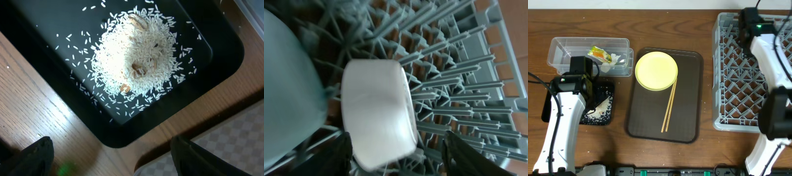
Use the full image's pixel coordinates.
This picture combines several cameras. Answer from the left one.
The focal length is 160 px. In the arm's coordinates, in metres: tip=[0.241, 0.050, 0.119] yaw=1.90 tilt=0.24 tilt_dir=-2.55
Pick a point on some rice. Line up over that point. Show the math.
Rice: at (136, 54)
Where the gripper would land: (116, 92)
Offset right in the picture ~ 0.025 m
Offset up in the picture ~ 0.052 m
Picture right, in the arm's axes = (cos(yaw), sin(yaw)) = (cos(1.90), sin(1.90)) = (-0.323, 0.946)
Picture up, in the arm's axes = (-sin(yaw), cos(yaw)) = (-0.946, -0.323)
Move = offset right * picture right + offset up * picture up = 0.025 * (-0.323, 0.946) + 0.052 * (-0.946, -0.323) = (-0.057, 0.007) m
New position = tip + move = (0.241, 0.050) + (-0.057, 0.007) = (0.184, 0.057) m
Distance to move = sqrt((-0.057)**2 + 0.007**2) = 0.057 m
Lined up before moving (within 0.02 m)? 0.057 >= 0.02, so no
